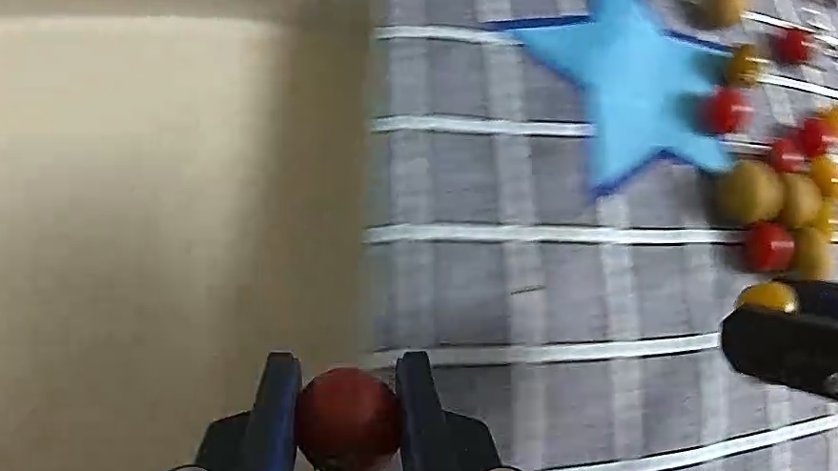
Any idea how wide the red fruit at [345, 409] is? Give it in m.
0.022m
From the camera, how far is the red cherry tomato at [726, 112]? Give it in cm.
21.4cm or so.
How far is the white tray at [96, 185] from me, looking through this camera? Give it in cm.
About 19.7cm.
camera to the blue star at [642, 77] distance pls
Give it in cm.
Roughly 23.2cm.
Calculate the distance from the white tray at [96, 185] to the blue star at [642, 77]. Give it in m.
0.228m or so.
